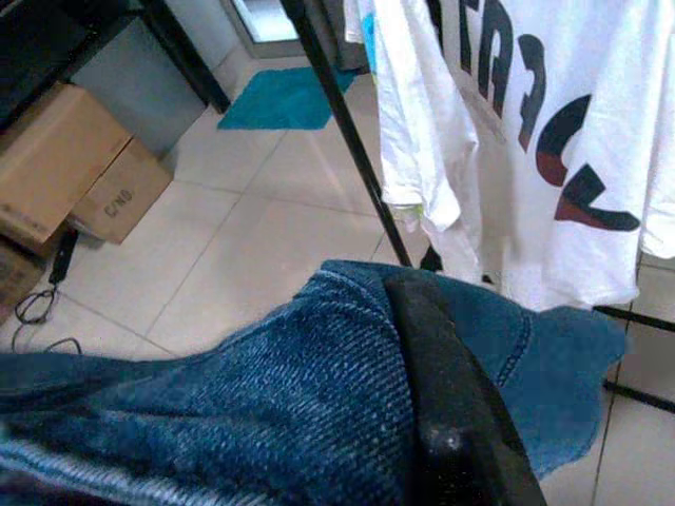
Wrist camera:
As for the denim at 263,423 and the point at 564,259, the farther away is the point at 564,259.
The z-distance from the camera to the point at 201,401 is 70 millimetres.
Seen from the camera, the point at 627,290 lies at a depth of 344 millimetres.
